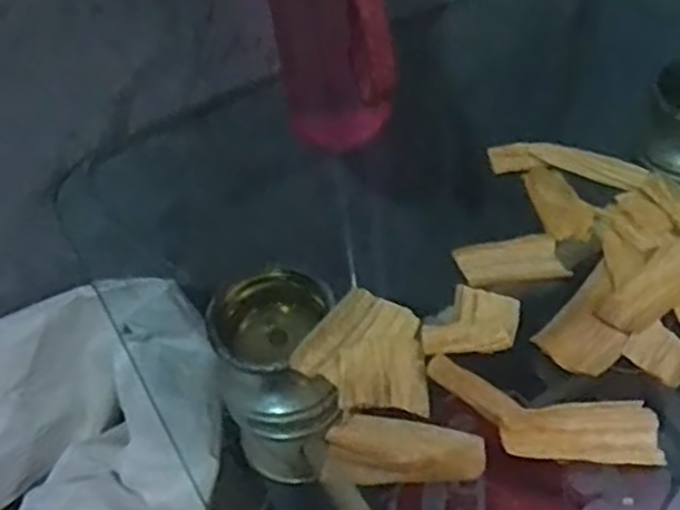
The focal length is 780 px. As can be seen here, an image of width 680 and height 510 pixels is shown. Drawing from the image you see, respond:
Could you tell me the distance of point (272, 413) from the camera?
45.6 cm

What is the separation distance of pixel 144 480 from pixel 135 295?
0.423 feet

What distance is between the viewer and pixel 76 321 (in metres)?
0.587

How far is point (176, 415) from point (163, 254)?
164 mm

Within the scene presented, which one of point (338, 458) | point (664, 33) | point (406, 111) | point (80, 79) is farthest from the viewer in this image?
point (664, 33)

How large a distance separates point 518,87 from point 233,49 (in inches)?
10.96

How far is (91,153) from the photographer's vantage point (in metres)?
0.528

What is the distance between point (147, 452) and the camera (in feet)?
1.652

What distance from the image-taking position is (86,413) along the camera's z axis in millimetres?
629

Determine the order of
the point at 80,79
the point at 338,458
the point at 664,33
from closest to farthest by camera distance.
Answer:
the point at 338,458 < the point at 80,79 < the point at 664,33

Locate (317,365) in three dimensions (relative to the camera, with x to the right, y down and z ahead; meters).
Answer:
(-0.011, 0.057, 0.405)

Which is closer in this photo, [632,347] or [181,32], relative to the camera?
[632,347]

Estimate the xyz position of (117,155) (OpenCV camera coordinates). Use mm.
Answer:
(-150, -67, 541)

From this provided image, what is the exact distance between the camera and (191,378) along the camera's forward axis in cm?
53.4

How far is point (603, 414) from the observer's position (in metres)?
0.363

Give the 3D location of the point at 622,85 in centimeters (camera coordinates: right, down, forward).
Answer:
(27.0, -16.2, 73.0)

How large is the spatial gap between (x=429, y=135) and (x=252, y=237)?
0.575ft

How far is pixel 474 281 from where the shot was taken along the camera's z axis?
0.427 metres

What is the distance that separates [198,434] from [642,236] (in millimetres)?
298

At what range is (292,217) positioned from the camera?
65.0 cm

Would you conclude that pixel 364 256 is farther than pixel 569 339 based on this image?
Yes

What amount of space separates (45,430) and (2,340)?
2.98 inches

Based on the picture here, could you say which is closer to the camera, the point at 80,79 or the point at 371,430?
the point at 371,430
